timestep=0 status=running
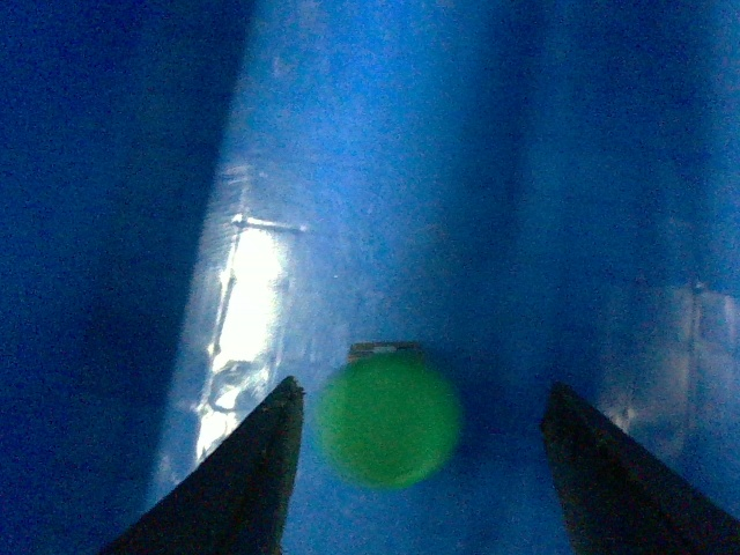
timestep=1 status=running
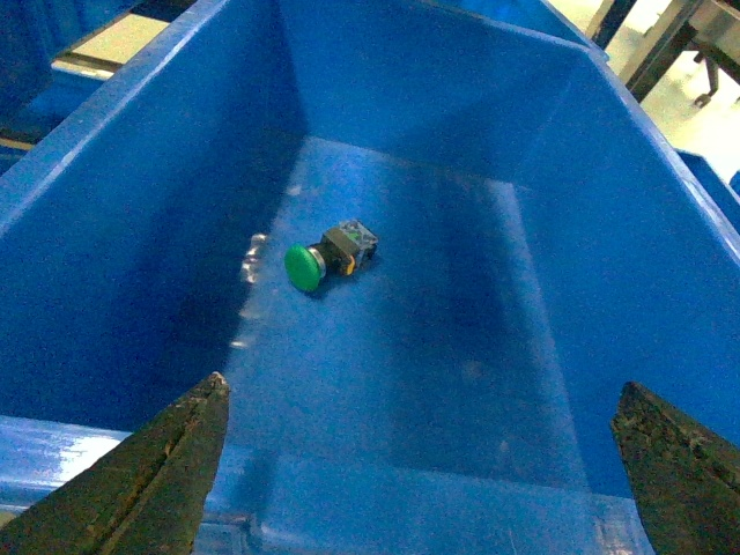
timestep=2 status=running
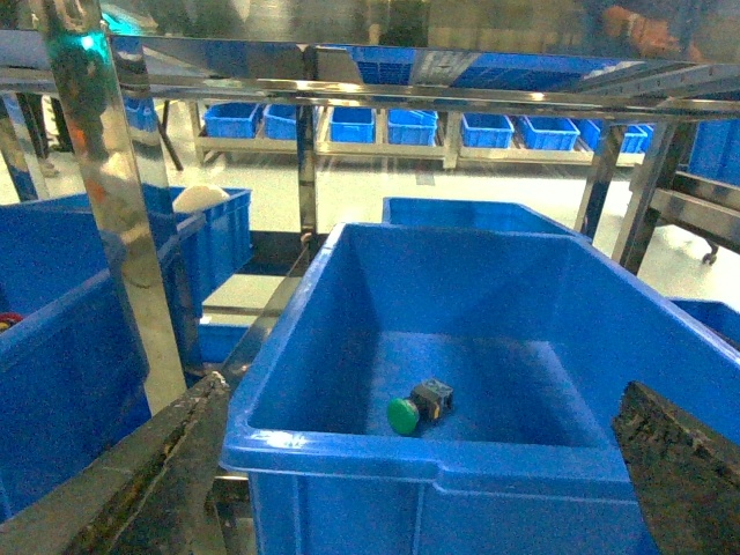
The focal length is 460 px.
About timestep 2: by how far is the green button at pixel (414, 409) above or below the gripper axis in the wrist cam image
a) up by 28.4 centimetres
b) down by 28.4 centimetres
b)
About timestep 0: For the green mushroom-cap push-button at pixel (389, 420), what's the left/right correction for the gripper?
Left by 0.6 centimetres
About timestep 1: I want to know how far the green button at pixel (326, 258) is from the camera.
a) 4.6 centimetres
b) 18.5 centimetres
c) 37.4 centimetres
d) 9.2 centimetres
c)
